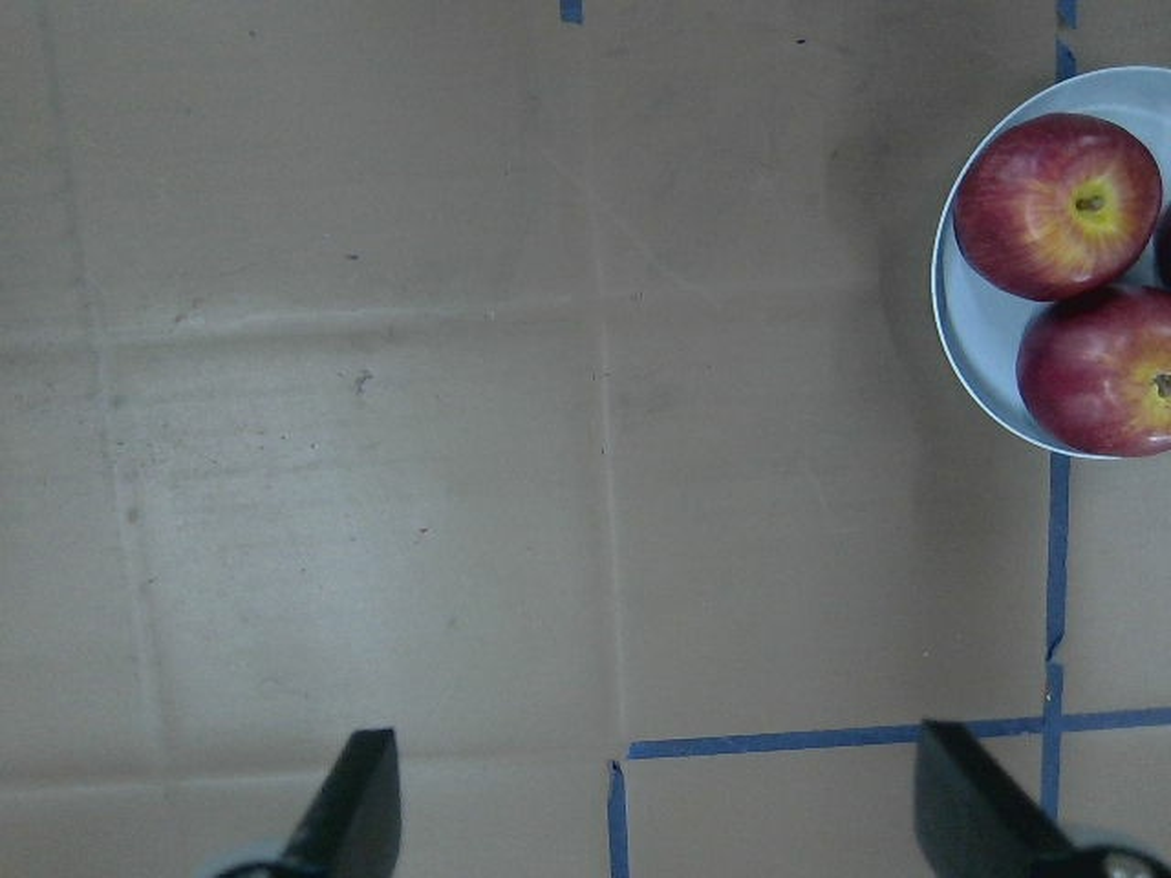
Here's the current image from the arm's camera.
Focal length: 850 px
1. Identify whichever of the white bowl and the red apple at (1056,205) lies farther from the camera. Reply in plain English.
the white bowl
